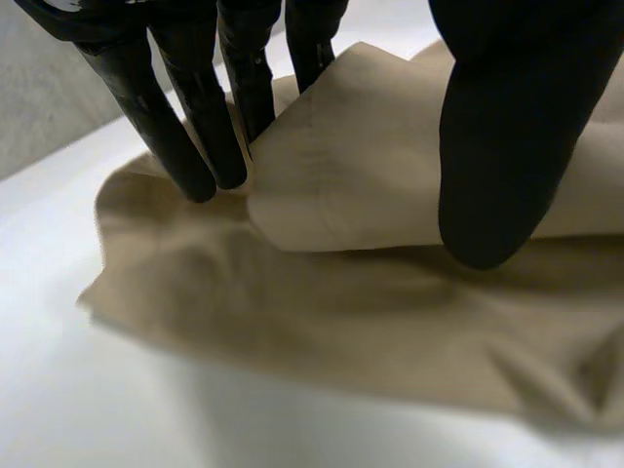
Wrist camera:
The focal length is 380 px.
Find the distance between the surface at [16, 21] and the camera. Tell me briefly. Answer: Around 44.1 cm.
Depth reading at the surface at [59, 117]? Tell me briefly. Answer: 49.5 cm, roughly.
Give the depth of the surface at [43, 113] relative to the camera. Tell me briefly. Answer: Its depth is about 48.2 cm.
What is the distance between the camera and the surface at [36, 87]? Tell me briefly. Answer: Roughly 47.0 cm from the viewpoint.
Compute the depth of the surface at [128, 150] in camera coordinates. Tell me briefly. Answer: About 42.4 cm.
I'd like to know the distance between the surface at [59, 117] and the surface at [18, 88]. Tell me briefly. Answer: Just about 5.1 cm.
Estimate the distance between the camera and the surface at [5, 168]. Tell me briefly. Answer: About 47.1 cm.
